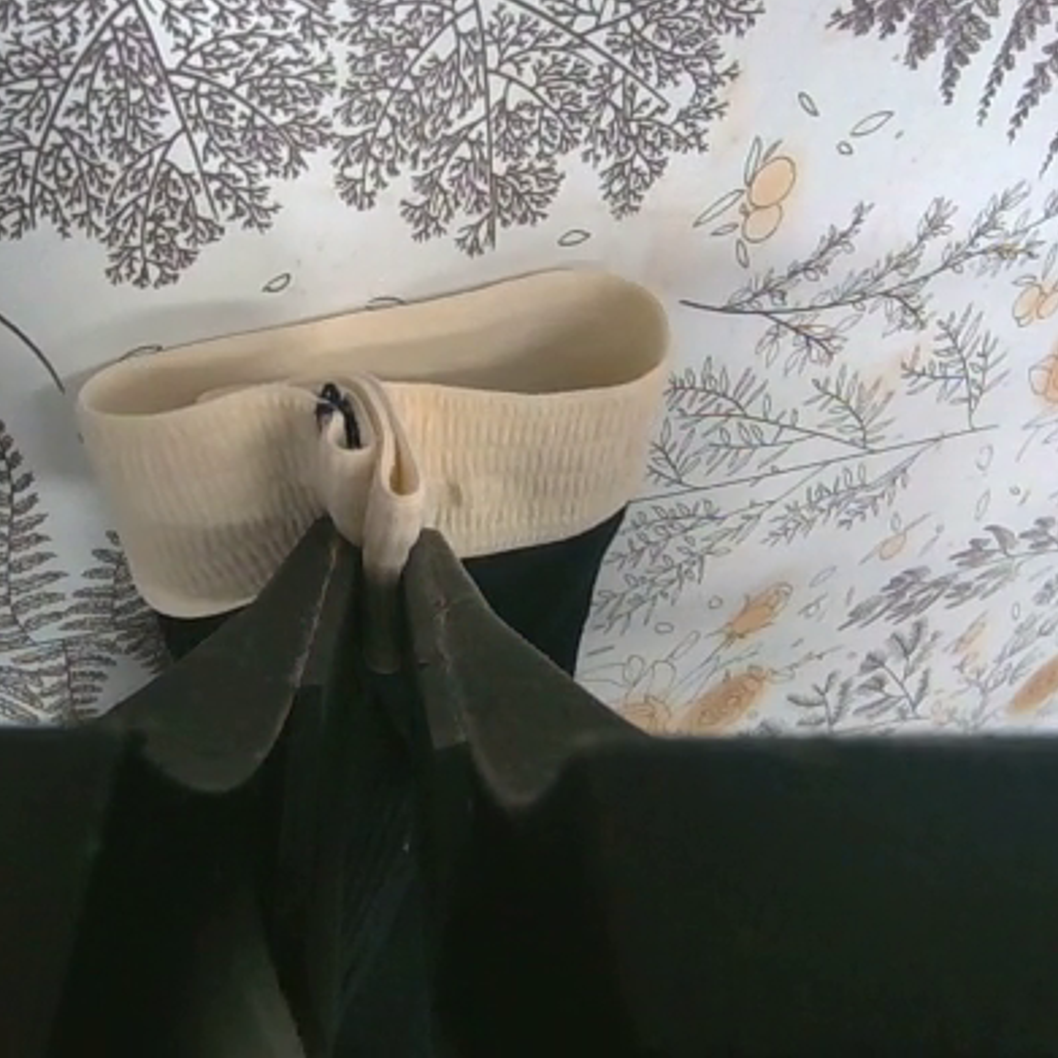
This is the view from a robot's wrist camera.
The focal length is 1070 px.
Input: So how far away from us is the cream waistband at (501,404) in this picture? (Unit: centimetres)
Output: 14.9 cm
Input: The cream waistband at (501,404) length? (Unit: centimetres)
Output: 8.1 cm
